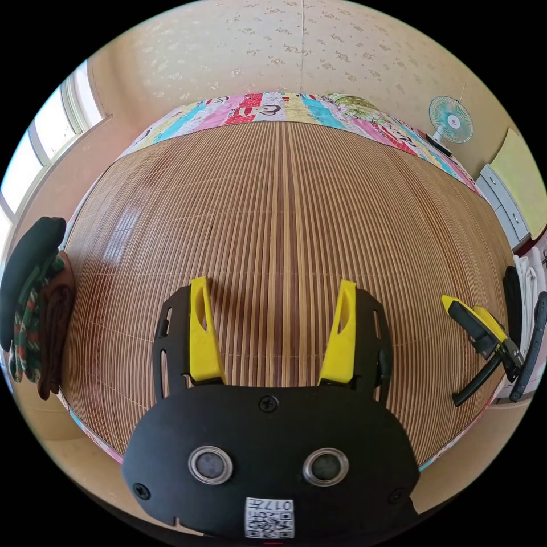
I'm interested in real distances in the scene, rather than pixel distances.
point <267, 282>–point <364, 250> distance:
6 inches
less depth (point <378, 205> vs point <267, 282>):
point <267, 282>
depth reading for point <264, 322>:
7 inches
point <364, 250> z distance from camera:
8 inches
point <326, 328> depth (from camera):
7 inches
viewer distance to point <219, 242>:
9 inches
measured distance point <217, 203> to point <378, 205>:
12 inches
